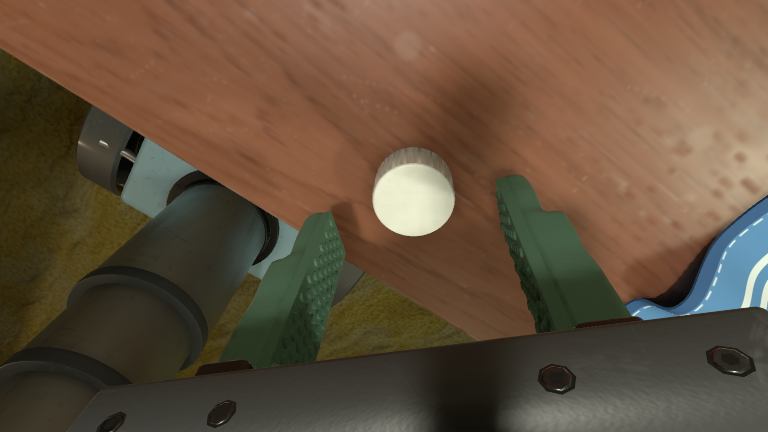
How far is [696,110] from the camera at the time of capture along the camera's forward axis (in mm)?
157

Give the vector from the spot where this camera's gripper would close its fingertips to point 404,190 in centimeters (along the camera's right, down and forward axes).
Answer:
(-0.4, -1.1, 1.0)

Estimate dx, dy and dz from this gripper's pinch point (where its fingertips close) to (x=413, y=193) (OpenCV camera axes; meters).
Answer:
(0.000, -0.010, 0.010)

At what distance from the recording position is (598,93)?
15.7cm

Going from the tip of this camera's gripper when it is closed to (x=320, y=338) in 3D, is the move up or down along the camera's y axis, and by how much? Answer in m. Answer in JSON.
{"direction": "down", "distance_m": 0.036}

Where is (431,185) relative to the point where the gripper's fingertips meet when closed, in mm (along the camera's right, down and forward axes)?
(7, -13, 8)

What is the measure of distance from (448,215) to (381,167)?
35 millimetres

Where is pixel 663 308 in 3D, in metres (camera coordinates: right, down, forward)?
(0.128, 0.042, 0.186)

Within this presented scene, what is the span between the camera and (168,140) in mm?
179

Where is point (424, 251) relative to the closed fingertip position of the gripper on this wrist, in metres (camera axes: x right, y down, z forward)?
(0.008, 0.017, 0.046)

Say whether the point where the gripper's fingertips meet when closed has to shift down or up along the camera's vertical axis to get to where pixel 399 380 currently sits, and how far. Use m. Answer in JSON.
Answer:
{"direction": "down", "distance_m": 0.024}

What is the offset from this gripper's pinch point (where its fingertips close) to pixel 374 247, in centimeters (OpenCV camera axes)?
(-1.6, 1.5, 4.7)

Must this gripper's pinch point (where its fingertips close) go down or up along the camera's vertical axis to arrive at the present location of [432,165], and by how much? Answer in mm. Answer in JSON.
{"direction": "up", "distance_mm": 20}

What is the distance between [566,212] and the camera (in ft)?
0.599

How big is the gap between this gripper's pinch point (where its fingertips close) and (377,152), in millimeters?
39

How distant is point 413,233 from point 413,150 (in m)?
0.035

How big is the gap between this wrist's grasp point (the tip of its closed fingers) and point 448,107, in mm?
48

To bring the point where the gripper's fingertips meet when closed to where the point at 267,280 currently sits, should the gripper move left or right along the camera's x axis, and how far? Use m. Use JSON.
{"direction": "left", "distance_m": 0.046}

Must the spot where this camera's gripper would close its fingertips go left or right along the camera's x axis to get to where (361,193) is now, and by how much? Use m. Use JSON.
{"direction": "left", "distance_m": 0.022}

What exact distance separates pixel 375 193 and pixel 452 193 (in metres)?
0.031
